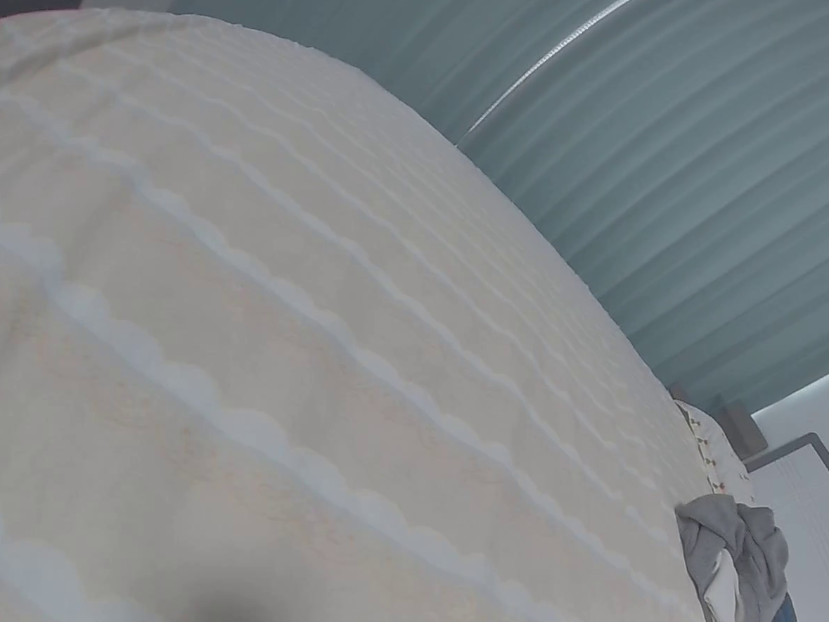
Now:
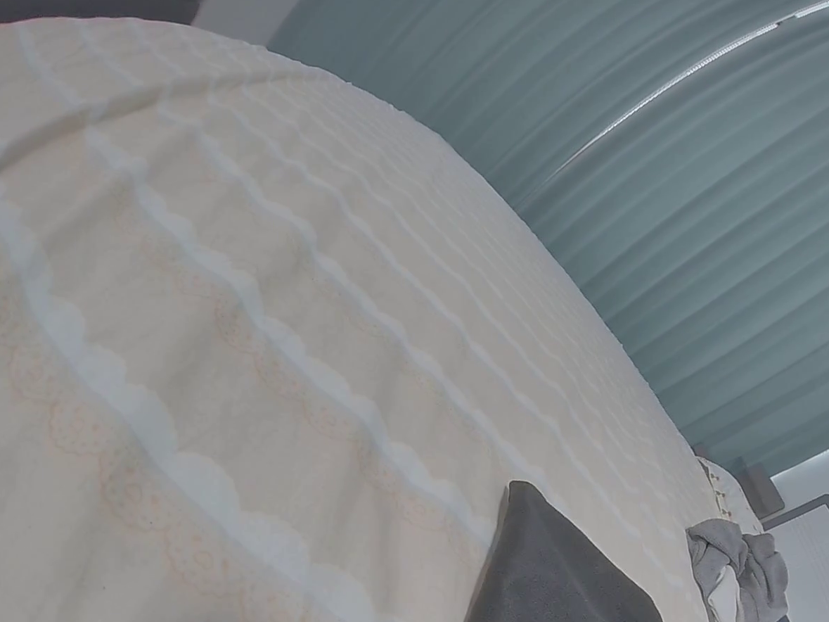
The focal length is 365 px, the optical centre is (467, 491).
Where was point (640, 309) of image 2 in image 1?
[607, 243]
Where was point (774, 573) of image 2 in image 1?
[774, 553]
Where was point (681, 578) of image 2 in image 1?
[675, 587]
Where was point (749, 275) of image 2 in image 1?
[723, 202]
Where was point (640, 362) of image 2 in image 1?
[608, 300]
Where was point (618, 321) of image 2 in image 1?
[582, 257]
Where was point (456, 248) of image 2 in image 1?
[351, 197]
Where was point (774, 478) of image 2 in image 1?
[755, 415]
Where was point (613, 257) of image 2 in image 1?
[572, 188]
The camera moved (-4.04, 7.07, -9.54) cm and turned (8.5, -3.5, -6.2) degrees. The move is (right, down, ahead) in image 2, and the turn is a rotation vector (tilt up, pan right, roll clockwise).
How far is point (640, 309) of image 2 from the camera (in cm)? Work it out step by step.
Match in image 1: (607, 243)
Lens distortion: too large to triangulate
Depth ≈ 132.6 cm
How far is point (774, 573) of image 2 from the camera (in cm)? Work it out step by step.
Match in image 1: (774, 553)
Lens distortion: too large to triangulate
Depth ≈ 47.9 cm
